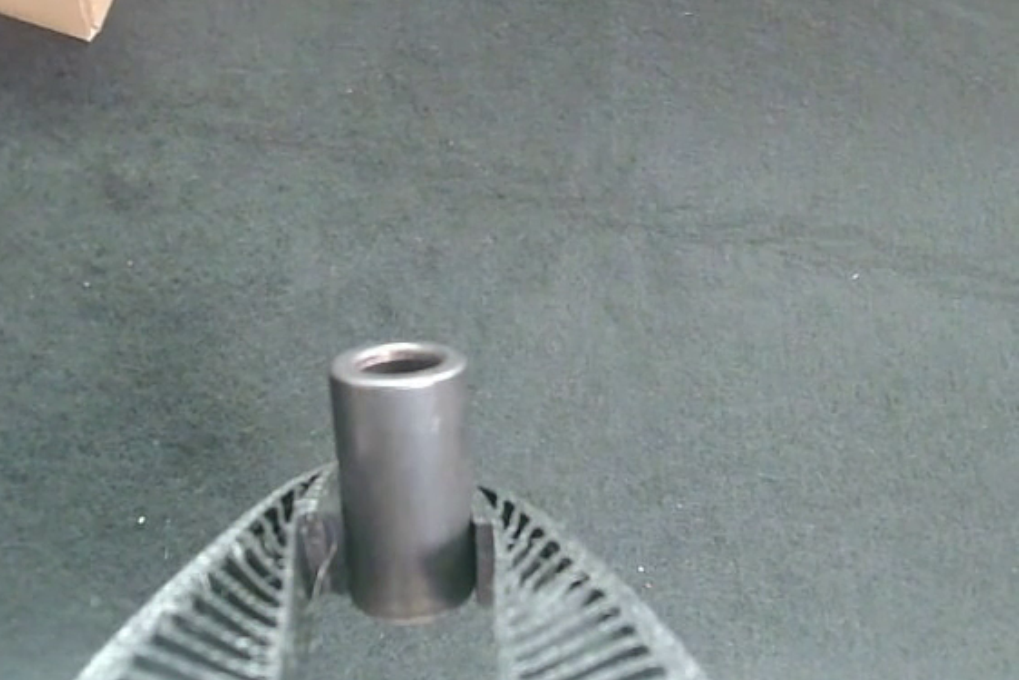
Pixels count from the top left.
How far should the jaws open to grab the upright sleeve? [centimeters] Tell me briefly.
Roughly 1.8 cm.

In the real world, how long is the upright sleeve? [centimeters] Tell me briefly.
Looks like 3.9 cm.

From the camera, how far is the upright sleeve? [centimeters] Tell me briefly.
Depth: 10.9 cm.

